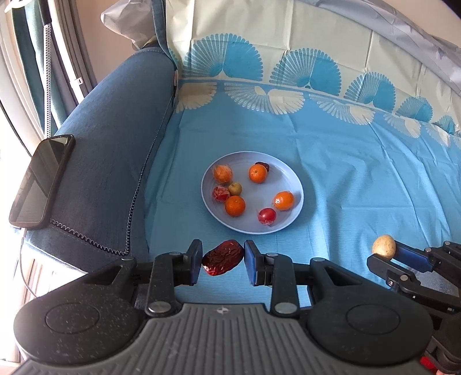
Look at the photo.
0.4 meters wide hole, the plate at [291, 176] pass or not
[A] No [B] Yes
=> B
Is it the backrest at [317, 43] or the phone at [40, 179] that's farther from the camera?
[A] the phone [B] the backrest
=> B
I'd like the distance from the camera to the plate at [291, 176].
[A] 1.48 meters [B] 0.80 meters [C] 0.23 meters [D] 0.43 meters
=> D
